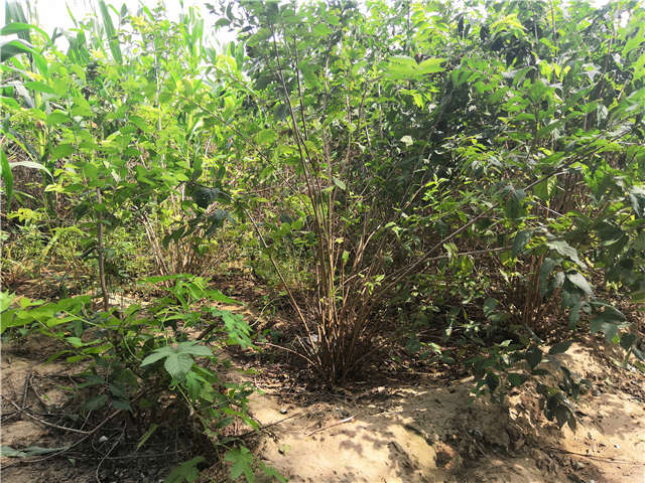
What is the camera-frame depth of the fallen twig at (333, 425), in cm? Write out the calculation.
Edge pixels: (306, 435), (354, 417)
Actual span parallel to the image plane ≈ 17.7 cm
Apparent span = √((354 − 306)² + (435 − 417)²) = 51 px
Focal length ≈ 500 px
Distance from the camera = focal length × actual span / apparent span = 500 × 17.7 / 51 = 173.5 cm
